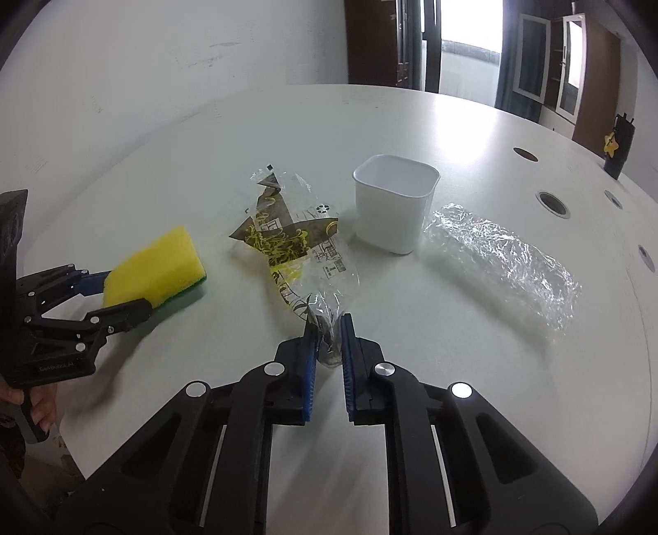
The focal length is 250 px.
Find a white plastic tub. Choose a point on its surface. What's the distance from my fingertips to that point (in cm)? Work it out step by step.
Where the fingertips would meet: pixel (329, 330), depth ≈ 12.9 cm
White plastic tub: pixel (389, 227), depth ≈ 18.8 cm
Forward = object depth - fingertip depth = 18.8 - 12.9 = 5.9 cm
Right of the fingertips ≈ 4.6 cm
Down from the fingertips ≈ -6.2 cm
Distance = √(forward² + right² + down²) = √(5.9² + 4.6² + (-6.2)²) = 9.7 cm
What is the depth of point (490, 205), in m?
0.245
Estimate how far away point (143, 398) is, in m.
0.127
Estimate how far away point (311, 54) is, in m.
1.257
